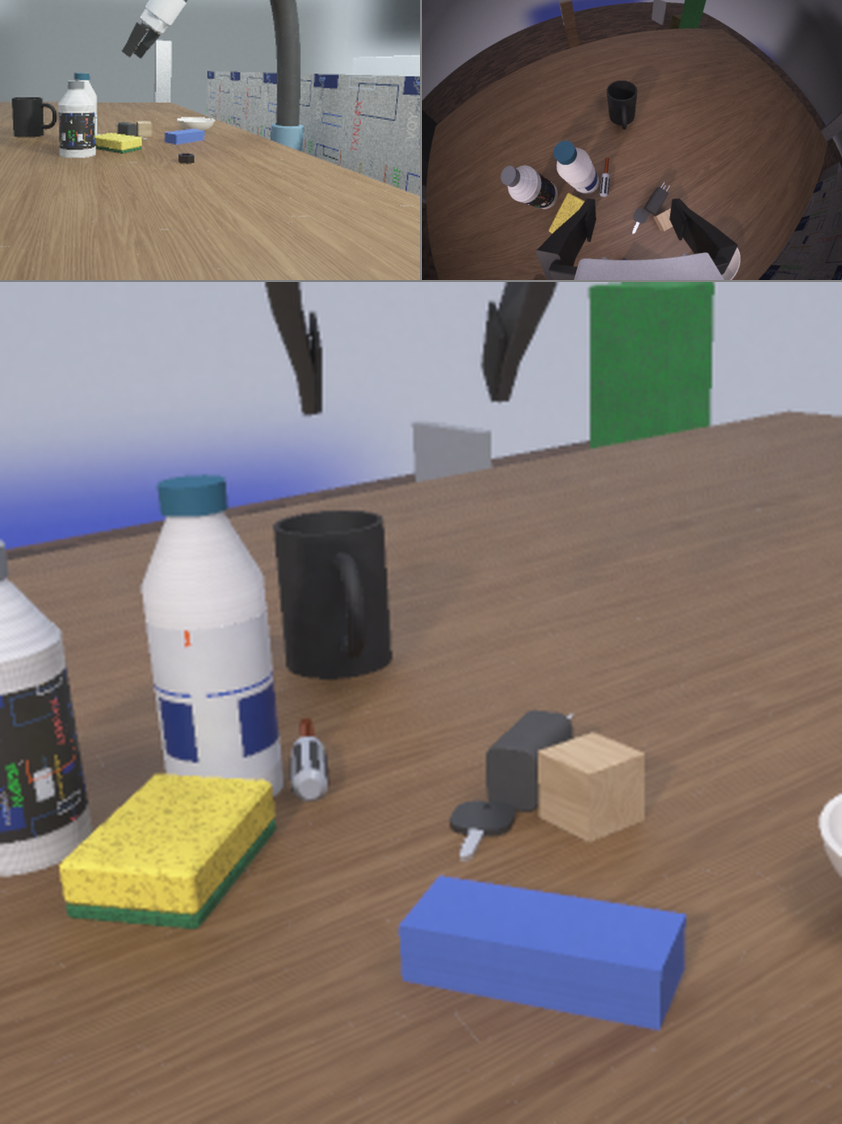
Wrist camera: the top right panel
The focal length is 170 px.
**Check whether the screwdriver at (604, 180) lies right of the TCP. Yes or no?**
No.

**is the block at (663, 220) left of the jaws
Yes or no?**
No.

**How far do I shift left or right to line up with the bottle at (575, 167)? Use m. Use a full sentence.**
To line the gripper up with the bottle at (575, 167), it needs to move 0.074 metres to the left.

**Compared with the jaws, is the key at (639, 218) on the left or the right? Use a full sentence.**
With respect to the fingers, the key at (639, 218) is located on the right.

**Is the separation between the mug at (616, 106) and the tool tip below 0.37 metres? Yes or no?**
Yes.

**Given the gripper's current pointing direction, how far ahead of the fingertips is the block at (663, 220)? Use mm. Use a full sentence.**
Projected onto the approach axis, the distance from the fingertips to the block at (663, 220) comes to 125 millimetres.

